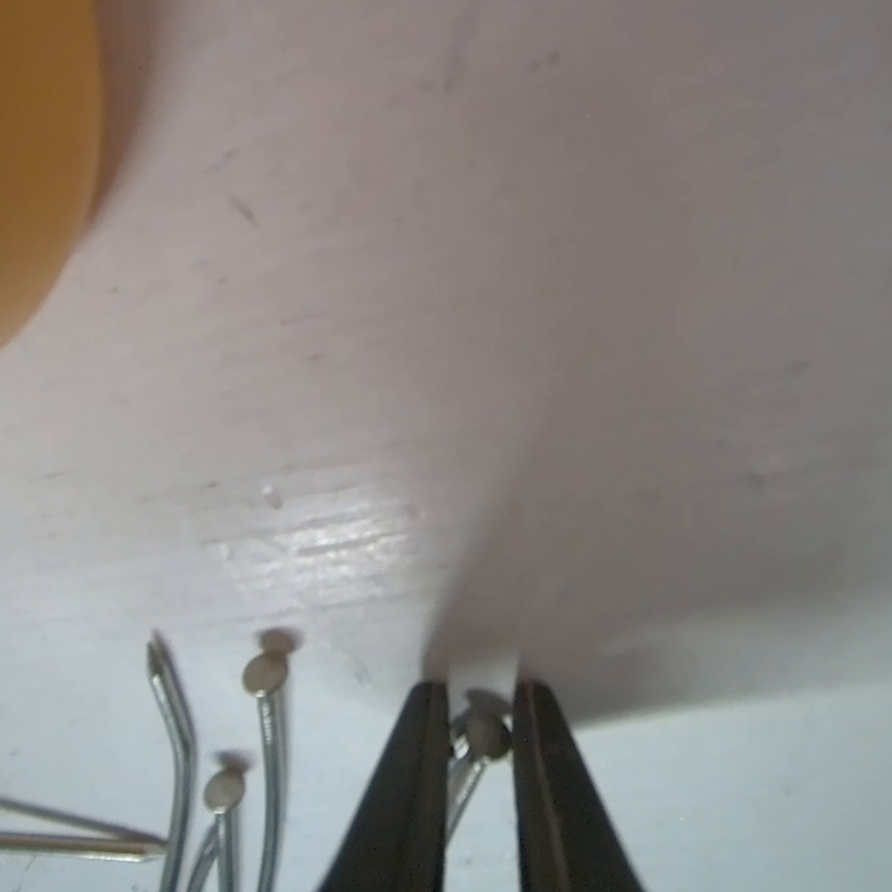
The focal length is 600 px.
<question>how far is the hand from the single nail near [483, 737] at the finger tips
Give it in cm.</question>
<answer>approximately 0.7 centimetres</answer>
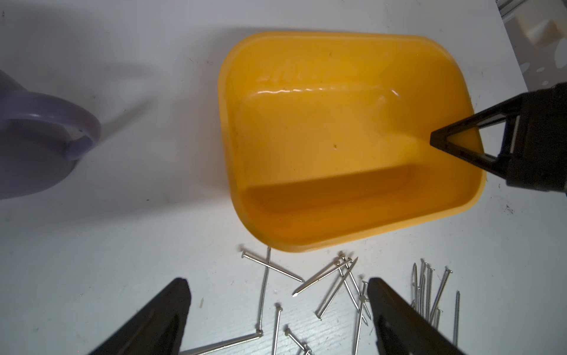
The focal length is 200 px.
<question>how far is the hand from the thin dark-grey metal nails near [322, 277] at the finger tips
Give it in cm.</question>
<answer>approximately 13.8 centimetres</answer>
